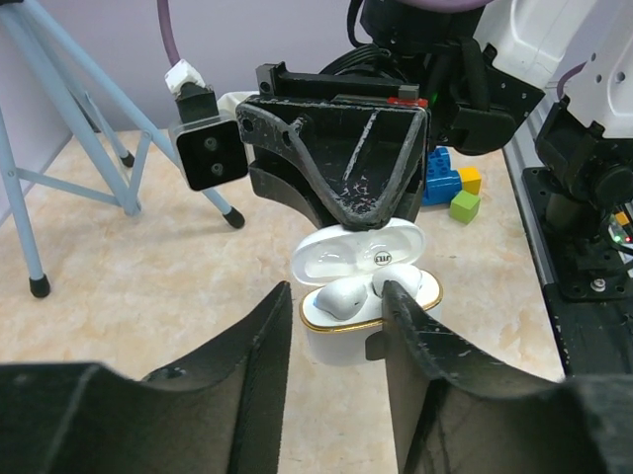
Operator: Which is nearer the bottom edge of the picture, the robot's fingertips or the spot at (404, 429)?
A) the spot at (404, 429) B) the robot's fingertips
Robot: A)
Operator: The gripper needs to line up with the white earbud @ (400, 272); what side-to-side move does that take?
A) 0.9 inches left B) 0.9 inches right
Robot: B)
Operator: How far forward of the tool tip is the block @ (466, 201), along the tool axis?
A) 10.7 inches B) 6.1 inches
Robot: A)
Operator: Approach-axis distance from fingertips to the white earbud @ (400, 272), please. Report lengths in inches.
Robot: 0.3 inches.
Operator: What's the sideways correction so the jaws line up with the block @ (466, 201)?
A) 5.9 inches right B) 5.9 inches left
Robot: A)
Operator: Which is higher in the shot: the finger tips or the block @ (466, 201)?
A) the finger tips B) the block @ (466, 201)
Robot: B)
